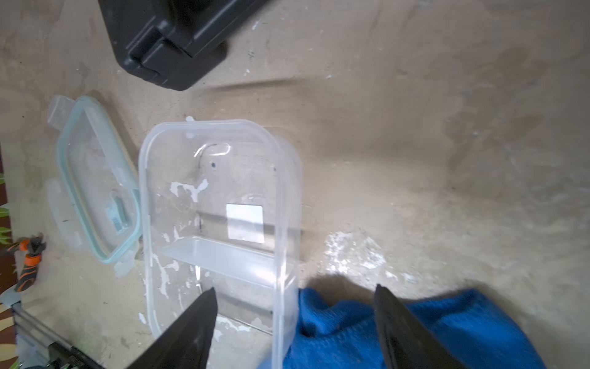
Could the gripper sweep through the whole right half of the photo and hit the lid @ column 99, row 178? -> No
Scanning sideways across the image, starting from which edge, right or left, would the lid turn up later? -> Right
